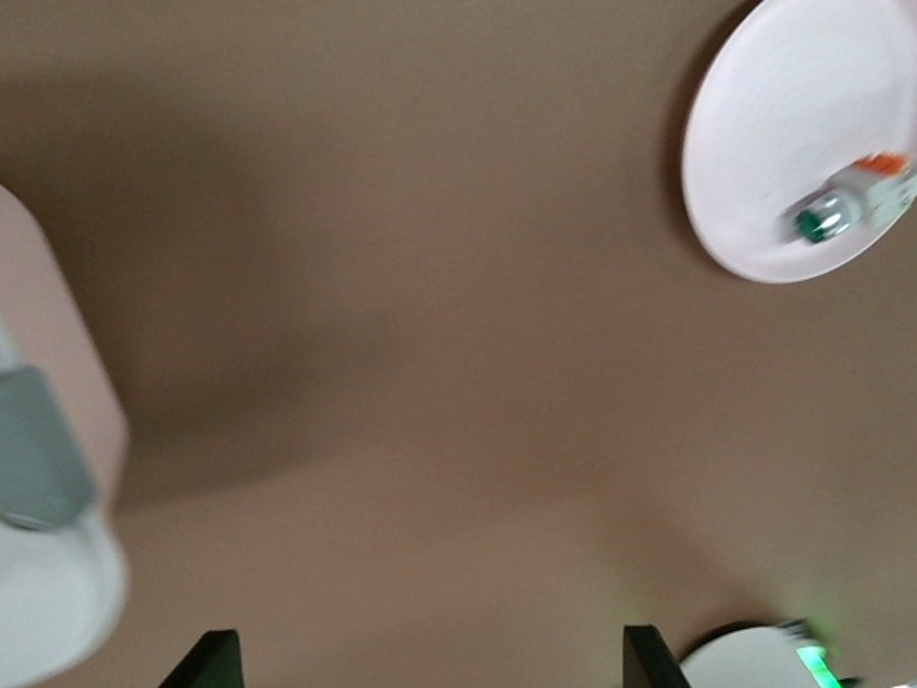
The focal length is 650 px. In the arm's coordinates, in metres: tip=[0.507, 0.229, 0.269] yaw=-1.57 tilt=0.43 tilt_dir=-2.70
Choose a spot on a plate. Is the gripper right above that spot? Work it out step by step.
Plate: at (819, 84)
Going straight down, the gripper lands at: (368, 291)
Offset right in the image ≈ 0.286 m
Offset up in the image ≈ 0.113 m
Image right, in the arm's axes = (cos(yaw), sin(yaw)) = (cos(-1.57), sin(-1.57)) = (0.001, -1.000)
Image up, in the arm's axes = (-sin(yaw), cos(yaw)) = (1.000, 0.001)
Move = offset right × image right + offset up × image up = 0.286 × (0.001, -1.000) + 0.113 × (1.000, 0.001) = (0.113, -0.286) m
Goal = tip + move = (0.507, 0.229) + (0.113, -0.286) = (0.620, -0.057) m
Distance to move = √(0.113² + (-0.286)²) = 0.308 m
Lined up (within 0.02 m)? 0.308 ≥ 0.02, so no
